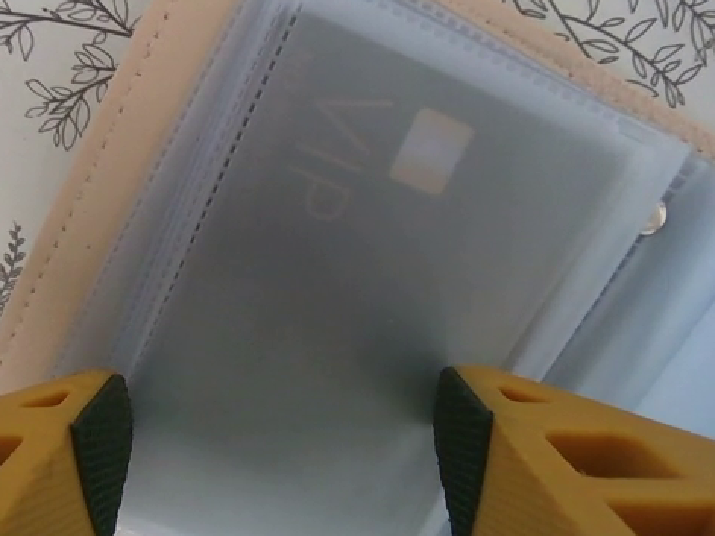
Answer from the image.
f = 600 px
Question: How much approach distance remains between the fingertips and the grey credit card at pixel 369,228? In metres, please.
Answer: 0.010 m

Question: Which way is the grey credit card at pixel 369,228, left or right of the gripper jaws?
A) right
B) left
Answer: A

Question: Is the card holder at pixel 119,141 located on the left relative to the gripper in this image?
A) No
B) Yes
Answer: B

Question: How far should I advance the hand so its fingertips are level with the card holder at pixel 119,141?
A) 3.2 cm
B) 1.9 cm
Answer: B

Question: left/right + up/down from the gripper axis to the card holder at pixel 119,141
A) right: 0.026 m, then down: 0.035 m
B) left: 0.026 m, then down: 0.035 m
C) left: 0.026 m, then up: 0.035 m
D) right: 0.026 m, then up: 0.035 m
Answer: C

